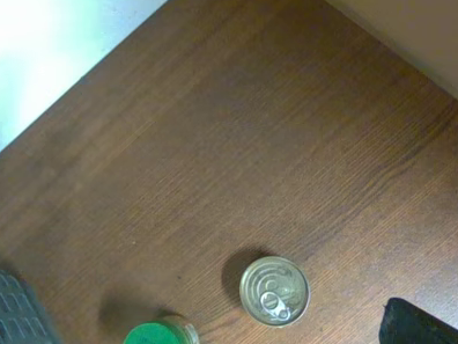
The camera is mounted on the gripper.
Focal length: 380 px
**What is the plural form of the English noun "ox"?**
Oxen

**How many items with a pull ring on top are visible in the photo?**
One

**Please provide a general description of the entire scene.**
The photo shows a brown surface with visible grain, viewed from above, with a small metal can near the lower centre and a green-topped container beside it at the bottom edge. A grey, textured object is partly visible at the lower left, and a dark object enters from the lower right. The upper left corner is bright and pale, while a plain beige area occupies the upper right corner.

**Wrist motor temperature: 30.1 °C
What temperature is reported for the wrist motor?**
The wrist motor temperature is reported as 30.1 °C.

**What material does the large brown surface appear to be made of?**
Wood or wood-effect material

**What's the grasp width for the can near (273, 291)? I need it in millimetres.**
75 millimetres

